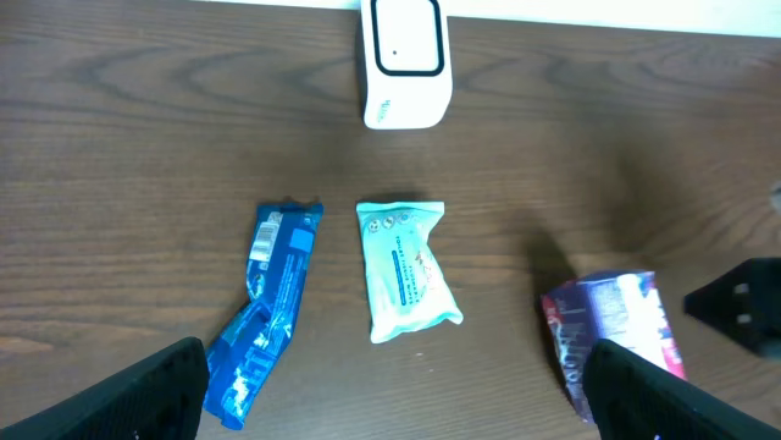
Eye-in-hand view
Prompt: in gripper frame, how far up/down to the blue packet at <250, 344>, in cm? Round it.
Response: down by 15 cm

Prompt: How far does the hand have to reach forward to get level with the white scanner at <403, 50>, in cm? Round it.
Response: approx. 35 cm

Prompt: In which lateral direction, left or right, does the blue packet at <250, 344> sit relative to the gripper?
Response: left

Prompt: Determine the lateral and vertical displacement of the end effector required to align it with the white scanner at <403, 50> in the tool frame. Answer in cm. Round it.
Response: right by 1 cm, up by 5 cm

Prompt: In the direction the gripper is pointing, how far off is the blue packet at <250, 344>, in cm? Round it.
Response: approx. 16 cm

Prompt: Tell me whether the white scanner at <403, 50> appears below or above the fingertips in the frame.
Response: above

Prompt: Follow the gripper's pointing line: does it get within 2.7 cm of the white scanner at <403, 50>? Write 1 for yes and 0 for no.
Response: 0

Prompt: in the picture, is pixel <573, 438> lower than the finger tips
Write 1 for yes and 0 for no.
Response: 1

